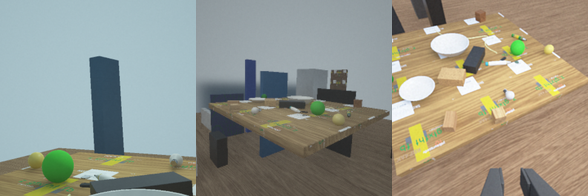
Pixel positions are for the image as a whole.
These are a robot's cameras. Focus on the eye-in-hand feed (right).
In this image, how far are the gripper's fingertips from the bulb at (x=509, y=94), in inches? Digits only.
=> 15.0
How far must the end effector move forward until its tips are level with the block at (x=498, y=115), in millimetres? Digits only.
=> 303
